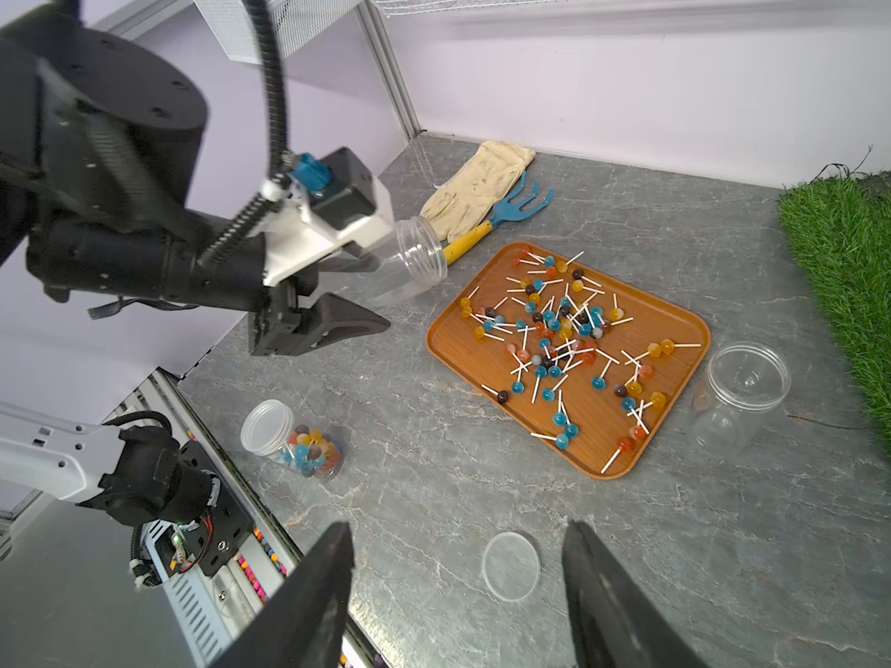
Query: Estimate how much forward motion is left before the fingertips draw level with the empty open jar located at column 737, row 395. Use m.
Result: ~0.181m
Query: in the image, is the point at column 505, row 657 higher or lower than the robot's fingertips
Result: lower
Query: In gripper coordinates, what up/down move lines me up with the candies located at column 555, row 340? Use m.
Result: down: 0.143m
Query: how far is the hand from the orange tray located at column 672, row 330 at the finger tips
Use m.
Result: ~0.446m
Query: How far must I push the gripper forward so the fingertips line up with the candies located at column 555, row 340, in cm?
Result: ~37.4cm
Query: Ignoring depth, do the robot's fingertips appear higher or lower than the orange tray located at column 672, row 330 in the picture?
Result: lower
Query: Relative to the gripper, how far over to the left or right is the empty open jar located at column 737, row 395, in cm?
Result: right: 21.6cm
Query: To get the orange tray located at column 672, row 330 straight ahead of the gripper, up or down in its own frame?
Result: down
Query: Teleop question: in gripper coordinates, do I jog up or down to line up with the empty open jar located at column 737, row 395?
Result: down
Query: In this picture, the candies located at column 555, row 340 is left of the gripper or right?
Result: right
